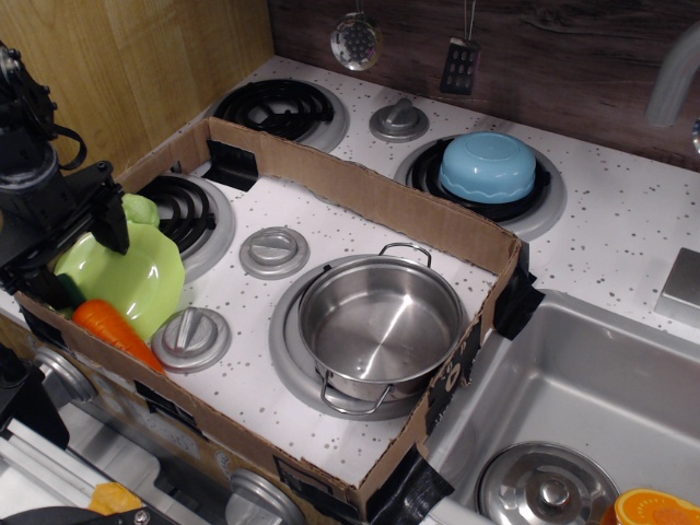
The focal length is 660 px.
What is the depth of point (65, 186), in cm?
40.2
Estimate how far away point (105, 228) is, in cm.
45.8
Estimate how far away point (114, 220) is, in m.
0.45
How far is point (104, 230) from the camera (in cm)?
46.2
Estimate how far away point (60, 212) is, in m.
0.41
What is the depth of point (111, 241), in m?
0.47
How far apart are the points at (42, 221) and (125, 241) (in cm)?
7.9
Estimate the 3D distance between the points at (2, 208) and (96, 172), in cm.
6.1
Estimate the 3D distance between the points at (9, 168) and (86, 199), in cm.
6.2
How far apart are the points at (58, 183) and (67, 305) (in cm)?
9.4
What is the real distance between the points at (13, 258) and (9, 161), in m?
0.06
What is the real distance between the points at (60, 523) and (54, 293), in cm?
19.7
